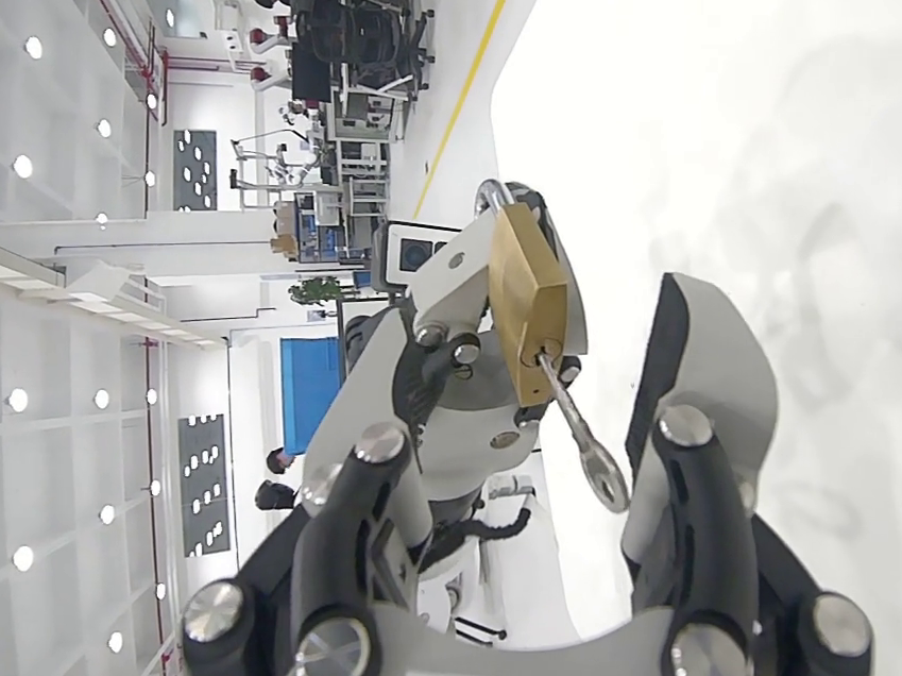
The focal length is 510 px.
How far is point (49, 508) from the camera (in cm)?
472.0
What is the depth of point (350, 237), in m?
6.043
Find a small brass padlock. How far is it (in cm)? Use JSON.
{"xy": [528, 298], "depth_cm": 14.7}
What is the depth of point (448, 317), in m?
0.157
